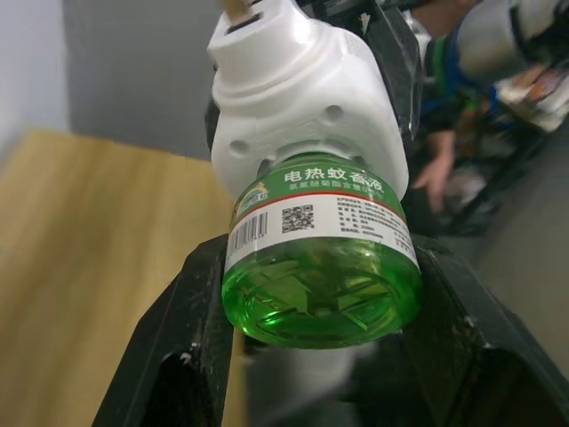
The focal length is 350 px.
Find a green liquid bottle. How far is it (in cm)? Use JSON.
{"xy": [323, 275], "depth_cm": 6.4}
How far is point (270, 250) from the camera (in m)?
0.06
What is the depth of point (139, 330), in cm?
6.2
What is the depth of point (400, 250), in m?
0.07
